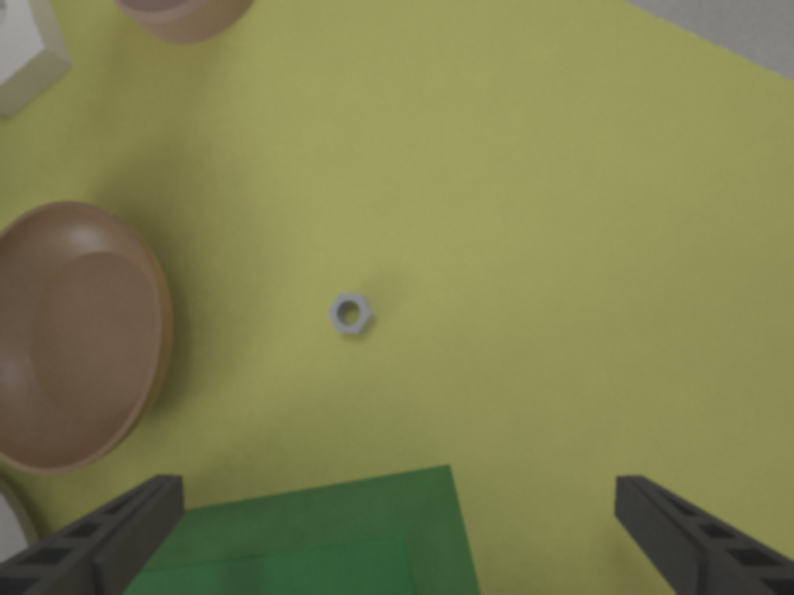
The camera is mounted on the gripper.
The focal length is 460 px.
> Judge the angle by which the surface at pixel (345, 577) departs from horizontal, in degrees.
0°
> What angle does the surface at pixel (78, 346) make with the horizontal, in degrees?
0°
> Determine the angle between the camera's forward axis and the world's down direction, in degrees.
17°
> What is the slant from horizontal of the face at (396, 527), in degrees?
90°
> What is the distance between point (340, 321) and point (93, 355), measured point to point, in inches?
5.4 inches
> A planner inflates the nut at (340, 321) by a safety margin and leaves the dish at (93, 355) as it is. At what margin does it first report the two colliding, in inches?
2.8 inches
